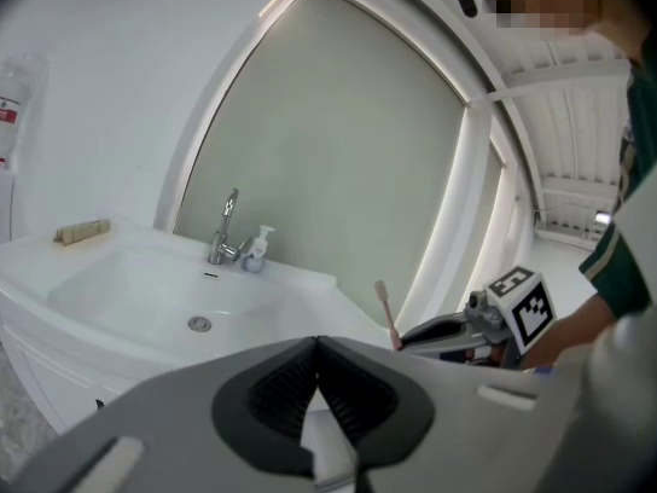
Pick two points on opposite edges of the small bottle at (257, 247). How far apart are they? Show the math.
Actual span ≈ 16.6 cm
Opposite edges: (250, 272), (265, 226)
Apparent span = sqrt((265 - 250)^2 + (272 - 226)^2) = 48 px
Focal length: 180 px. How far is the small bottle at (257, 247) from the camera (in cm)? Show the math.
Distance = focal length * actual span / apparent span = 180 * 16.6 / 48 = 62.3 cm
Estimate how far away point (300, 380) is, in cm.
8.2
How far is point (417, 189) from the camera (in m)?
1.064
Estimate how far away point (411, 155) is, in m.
0.985
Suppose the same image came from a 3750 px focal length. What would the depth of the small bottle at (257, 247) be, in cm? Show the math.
Distance = focal length * actual span / apparent span = 3750 * 16.6 / 48 = 1296.9 cm
